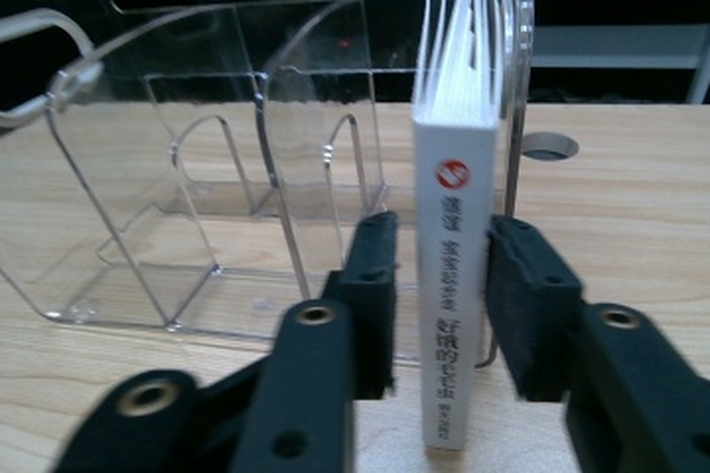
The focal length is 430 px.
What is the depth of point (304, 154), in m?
0.170
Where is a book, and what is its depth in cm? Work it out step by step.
Location: (464, 154)
Edge pixels: (416, 219), (487, 226)
Apparent span = √((487 - 416)² + (226 - 219)²) = 71 px
Real span ≈ 1.4 cm
Distance = focal length × real span / apparent span = 430 × 1.4 / 71 = 8.5 cm
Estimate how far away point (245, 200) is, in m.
0.311
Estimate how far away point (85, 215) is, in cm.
31.2
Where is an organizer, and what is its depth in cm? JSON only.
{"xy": [204, 158], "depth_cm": 36.9}
